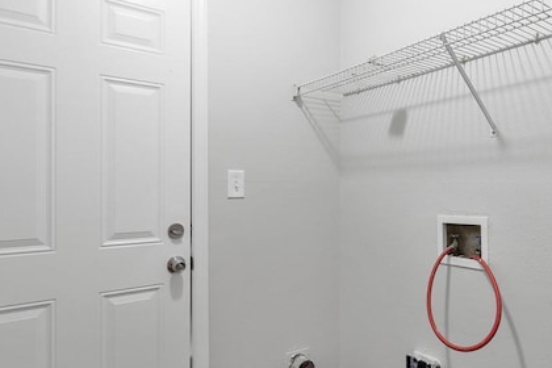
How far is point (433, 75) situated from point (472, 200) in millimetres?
540

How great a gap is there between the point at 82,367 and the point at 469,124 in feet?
5.37

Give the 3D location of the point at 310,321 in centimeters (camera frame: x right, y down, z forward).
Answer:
(18, 68, 202)

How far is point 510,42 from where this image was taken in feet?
4.27

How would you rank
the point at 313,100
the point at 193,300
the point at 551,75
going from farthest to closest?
the point at 313,100
the point at 193,300
the point at 551,75

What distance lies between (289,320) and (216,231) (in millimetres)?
580

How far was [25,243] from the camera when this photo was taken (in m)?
1.45

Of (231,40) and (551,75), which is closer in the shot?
(551,75)

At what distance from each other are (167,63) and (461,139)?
1177mm

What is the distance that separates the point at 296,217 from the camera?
1959mm

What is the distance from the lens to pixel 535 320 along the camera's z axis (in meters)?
1.24

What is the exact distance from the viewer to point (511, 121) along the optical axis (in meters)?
1.30

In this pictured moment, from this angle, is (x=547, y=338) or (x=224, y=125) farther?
(x=224, y=125)

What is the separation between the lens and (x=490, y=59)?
1366mm

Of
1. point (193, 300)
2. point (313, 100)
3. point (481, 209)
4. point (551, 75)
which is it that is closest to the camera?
point (551, 75)

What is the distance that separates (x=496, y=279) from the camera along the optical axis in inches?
53.2

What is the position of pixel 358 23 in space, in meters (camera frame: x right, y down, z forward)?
(0.41, -0.80, 1.98)

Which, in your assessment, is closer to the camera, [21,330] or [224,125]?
[21,330]

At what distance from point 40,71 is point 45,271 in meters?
0.66

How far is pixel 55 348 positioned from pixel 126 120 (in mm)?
815

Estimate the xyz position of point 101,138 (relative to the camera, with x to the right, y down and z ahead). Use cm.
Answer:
(-61, -16, 154)

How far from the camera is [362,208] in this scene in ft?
6.43

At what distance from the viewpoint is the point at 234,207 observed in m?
1.80
